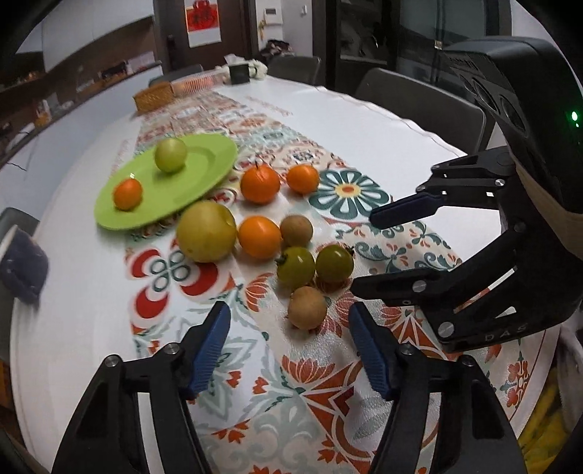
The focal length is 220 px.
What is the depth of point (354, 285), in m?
0.13
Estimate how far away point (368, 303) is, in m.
0.15
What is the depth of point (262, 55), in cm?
161.7
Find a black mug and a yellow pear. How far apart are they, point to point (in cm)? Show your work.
Black mug: at (240, 73), depth ≈ 70.4 cm
Yellow pear: at (206, 231), depth ≈ 15.3 cm
Gap in the image plane ≈ 72.5 cm
Depth gap = 70.4 - 15.3 = 55.1 cm
Straight-line distance = sqrt(gap in the image plane^2 + depth gap^2) = sqrt(72.5^2 + 55.1^2) = 91.1 cm
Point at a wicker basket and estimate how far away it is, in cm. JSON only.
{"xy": [153, 97], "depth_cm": 61.4}
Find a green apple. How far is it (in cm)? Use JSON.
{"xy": [170, 154], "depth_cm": 24.7}
